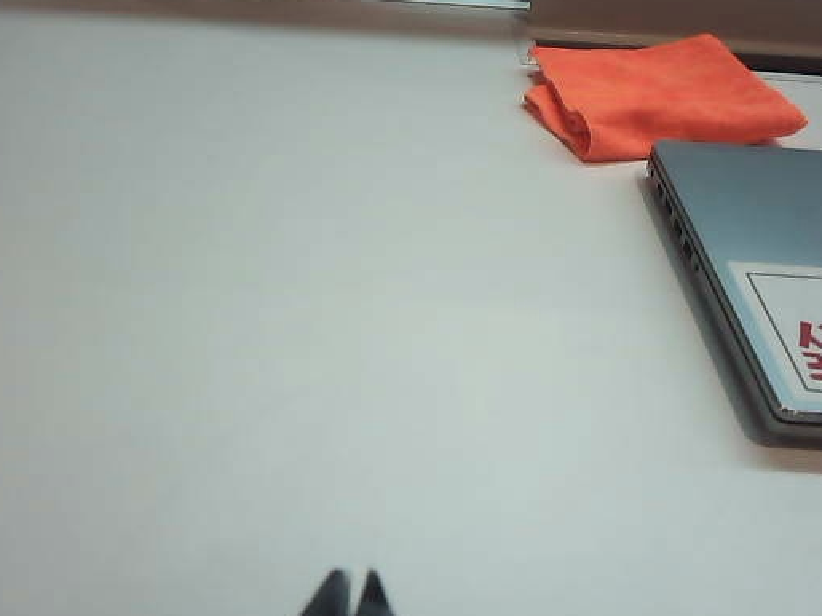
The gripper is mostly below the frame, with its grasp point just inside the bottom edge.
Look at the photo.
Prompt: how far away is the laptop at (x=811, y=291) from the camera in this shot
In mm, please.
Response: About 329 millimetres

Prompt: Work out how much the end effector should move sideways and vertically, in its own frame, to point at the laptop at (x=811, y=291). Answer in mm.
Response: 181 millimetres right, 73 millimetres down

